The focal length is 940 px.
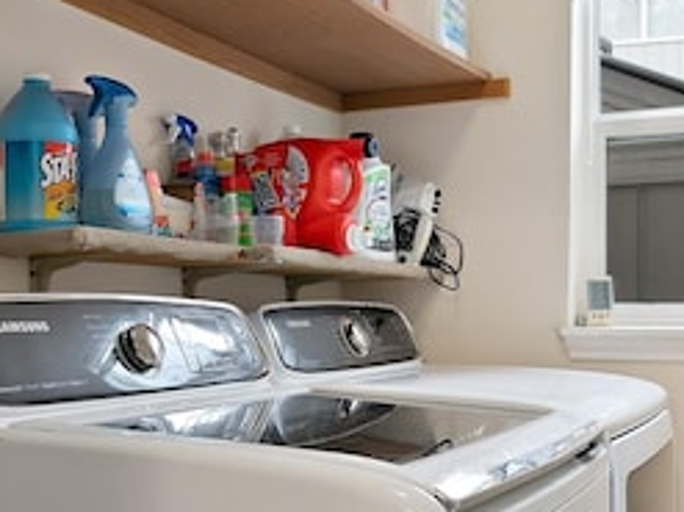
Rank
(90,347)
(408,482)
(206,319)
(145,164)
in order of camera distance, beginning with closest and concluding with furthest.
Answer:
1. (408,482)
2. (90,347)
3. (206,319)
4. (145,164)

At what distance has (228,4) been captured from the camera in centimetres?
179

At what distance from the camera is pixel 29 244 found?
138 cm

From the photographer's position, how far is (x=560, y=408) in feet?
4.23

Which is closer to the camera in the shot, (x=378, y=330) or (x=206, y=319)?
(x=206, y=319)

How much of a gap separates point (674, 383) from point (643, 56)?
83 cm

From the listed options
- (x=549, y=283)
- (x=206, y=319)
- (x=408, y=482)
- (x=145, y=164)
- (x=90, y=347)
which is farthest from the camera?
(x=549, y=283)

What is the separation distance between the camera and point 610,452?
1309mm

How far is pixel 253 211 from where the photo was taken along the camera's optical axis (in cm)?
190

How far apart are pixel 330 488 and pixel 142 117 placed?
119cm

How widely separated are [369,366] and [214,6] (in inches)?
30.0

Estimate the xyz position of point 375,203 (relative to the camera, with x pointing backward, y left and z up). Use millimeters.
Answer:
(-2088, -72, 112)

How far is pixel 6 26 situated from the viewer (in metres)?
1.52

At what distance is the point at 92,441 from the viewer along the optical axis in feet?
3.03

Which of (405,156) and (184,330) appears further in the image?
(405,156)

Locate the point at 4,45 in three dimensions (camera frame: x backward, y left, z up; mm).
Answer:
(-1513, 537, 331)

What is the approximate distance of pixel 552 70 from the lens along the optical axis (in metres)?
2.37

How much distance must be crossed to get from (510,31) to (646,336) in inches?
32.8

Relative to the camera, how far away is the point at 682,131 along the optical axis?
234 centimetres

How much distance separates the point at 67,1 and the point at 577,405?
1.08m

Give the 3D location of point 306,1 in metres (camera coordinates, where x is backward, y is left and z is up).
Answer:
(-1.80, 0.07, 0.47)

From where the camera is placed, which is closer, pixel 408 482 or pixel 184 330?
pixel 408 482

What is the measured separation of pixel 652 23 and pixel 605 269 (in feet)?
2.05
